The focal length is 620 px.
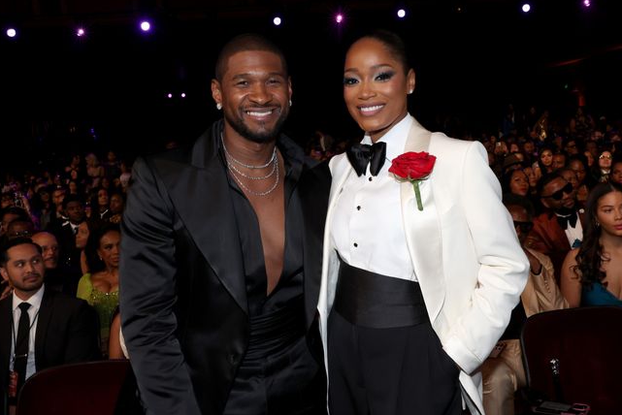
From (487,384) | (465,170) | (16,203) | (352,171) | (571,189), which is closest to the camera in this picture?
(465,170)

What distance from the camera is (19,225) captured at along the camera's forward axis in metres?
5.71

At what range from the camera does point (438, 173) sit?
2.01m

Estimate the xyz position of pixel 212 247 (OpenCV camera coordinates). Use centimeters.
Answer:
(-31, 12, 194)

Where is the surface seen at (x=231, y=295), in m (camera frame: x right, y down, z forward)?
(-0.25, 0.27, 1.93)

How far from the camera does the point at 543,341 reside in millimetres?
3083

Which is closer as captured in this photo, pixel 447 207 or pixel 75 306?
pixel 447 207

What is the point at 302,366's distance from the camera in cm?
212

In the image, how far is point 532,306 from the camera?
388cm

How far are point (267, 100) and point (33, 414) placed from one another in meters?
1.72

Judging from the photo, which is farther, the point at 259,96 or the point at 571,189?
the point at 571,189

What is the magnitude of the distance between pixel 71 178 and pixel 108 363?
10284 millimetres

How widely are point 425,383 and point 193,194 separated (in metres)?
0.97

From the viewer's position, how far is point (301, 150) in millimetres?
2353

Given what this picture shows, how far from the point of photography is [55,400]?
2697 millimetres

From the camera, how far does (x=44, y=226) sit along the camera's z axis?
8562 millimetres

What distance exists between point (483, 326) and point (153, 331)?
3.35ft

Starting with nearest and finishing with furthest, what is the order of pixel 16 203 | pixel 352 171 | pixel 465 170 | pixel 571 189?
pixel 465 170 < pixel 352 171 < pixel 571 189 < pixel 16 203

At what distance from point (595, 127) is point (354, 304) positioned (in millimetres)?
14359

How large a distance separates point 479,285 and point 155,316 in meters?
1.04

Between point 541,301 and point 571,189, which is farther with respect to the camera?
point 571,189

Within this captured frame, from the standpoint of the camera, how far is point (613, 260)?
3711 mm

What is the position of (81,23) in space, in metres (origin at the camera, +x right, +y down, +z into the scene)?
(-4.69, -3.77, 12.89)
